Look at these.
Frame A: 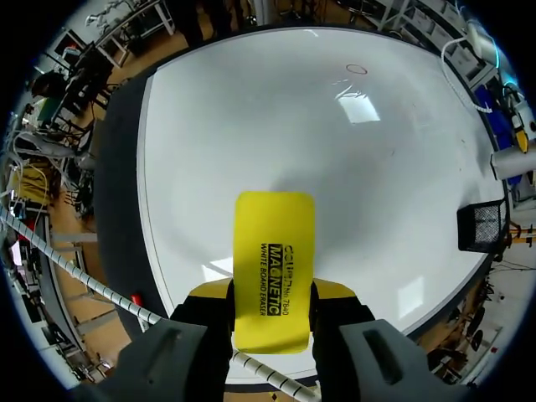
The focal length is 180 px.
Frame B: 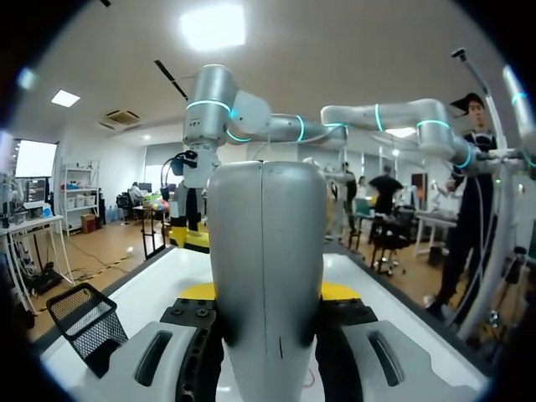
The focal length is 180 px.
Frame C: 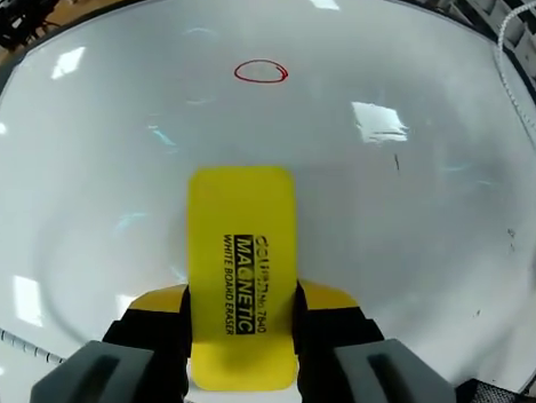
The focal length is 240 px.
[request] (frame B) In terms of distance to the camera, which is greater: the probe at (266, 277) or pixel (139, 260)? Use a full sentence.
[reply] Measured from the camera, the farther of the probe at (266, 277) and pixel (139, 260) is pixel (139, 260).
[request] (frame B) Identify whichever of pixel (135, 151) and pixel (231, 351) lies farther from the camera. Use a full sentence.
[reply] Looking at pixel (135, 151) and pixel (231, 351), the one further back is pixel (135, 151).
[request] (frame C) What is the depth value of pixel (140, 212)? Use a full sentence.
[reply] Pixel (140, 212) lies at roughly 0.131 meters from the camera.
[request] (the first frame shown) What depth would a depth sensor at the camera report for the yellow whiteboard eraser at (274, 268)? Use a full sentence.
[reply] The yellow whiteboard eraser at (274, 268) is at a depth of 0.090 meters.
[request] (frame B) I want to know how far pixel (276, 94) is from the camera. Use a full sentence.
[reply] The distance between the lens and pixel (276, 94) is 2.608 meters.
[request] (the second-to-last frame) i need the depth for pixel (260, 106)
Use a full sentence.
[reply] From the look of it, pixel (260, 106) is 0.383 meters from the camera.
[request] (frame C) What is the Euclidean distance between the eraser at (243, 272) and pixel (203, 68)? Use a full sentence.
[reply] Measured point to point, the eraser at (243, 272) and pixel (203, 68) are 0.151 meters apart.
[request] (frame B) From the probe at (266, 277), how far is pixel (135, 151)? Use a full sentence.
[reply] The Euclidean distance from the probe at (266, 277) to pixel (135, 151) measures 6.264 meters.
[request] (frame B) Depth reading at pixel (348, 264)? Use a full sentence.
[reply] The z-distance from the camera to pixel (348, 264) is 0.493 meters.
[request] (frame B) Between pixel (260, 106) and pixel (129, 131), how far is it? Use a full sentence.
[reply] Pixel (129, 131) and pixel (260, 106) are 5.096 meters apart.
